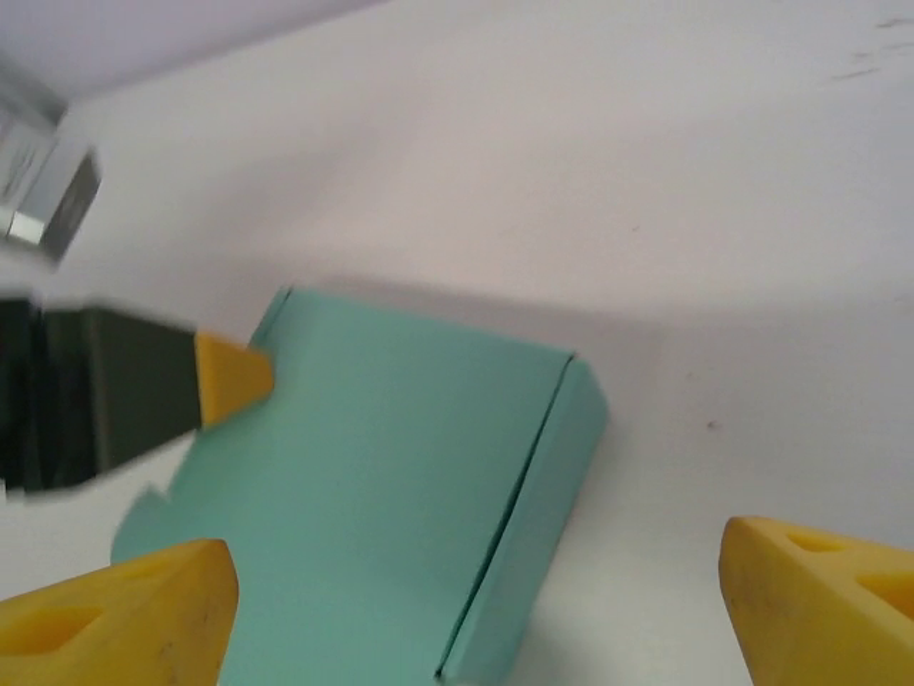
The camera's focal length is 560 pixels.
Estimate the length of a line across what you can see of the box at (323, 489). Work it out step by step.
True size ≈ 13.6 cm
Edge pixels: (196, 440), (543, 576)
Size in pixels = √((543 - 196)² + (576 - 440)²) = 373 px
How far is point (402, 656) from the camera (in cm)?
15.7
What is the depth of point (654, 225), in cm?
24.0
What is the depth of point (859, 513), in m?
0.165
